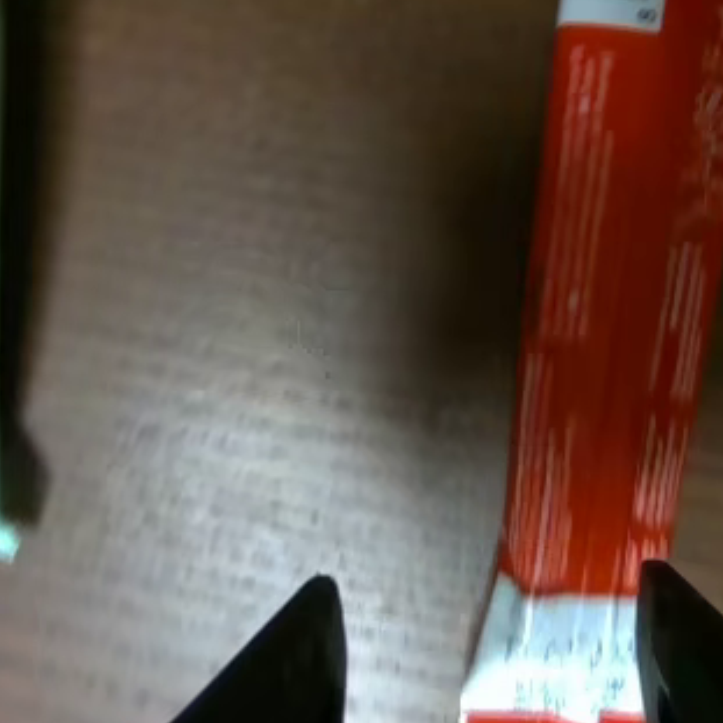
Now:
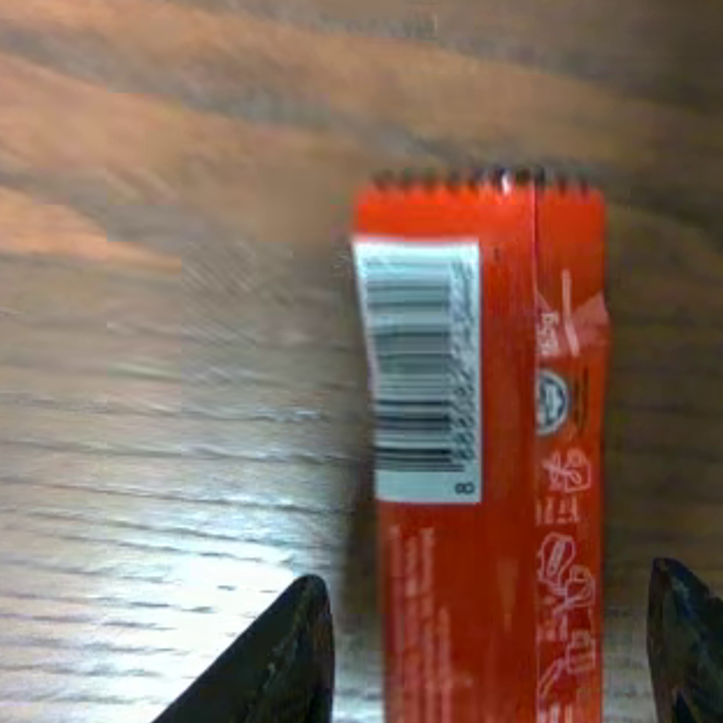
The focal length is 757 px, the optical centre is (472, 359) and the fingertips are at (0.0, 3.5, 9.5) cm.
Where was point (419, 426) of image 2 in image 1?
out of view
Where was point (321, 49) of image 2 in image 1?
out of view
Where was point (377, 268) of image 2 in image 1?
out of view
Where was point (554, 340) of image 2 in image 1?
out of view
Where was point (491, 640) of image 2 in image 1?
[646, 170]
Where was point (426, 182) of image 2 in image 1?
out of view
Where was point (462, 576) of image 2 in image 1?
[630, 104]
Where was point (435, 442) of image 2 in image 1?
out of view
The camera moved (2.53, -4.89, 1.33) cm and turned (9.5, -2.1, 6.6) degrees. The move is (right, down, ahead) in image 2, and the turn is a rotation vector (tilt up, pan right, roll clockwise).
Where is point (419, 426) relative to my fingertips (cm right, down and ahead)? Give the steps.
Same point in image 1: out of view, so can't triangulate
Depth ≈ 9.8 cm
Right of the camera = (x - centre x) × depth / focal length = (419 - 472) × 9.8 / 757 = -0.7 cm
Down from the camera = (y - centre y) × depth / focal length = (426 - 359) × 9.8 / 757 = 0.9 cm
Offset = (right, down, depth) - fingertips = (-0.7, 0.9, 9.8) - (0.0, 3.5, 9.5) = (-0.7, -2.6, 0.3) cm
Between the fingers? no
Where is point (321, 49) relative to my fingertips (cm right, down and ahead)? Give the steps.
Same point in image 1: out of view, so can't triangulate
Depth ≈ 10.3 cm
Right of the camera = (x - centre x) × depth / focal length = (321 - 472) × 10.3 / 757 = -2.1 cm
Down from the camera = (y - centre y) × depth / focal length = (49 - 359) × 10.3 / 757 = -4.2 cm
Offset = (right, down, depth) - fingertips = (-2.1, -4.2, 10.3) - (0.0, 3.5, 9.5) = (-2.1, -7.7, 0.8) cm
Between the fingers? no
